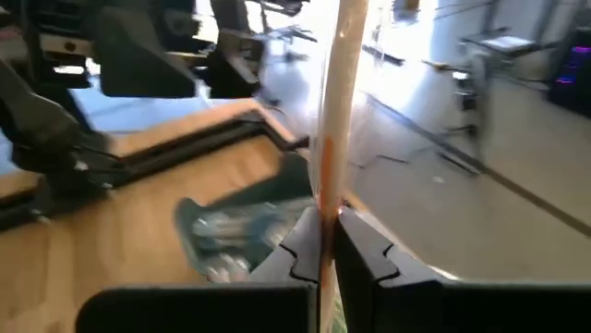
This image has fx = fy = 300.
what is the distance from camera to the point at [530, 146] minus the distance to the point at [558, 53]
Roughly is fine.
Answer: -0.3 m
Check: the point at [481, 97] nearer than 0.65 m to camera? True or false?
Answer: False
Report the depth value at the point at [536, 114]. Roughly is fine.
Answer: 2.1 m
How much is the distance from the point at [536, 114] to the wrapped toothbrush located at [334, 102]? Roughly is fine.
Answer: 2.7 m
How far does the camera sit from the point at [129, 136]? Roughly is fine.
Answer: 0.7 m
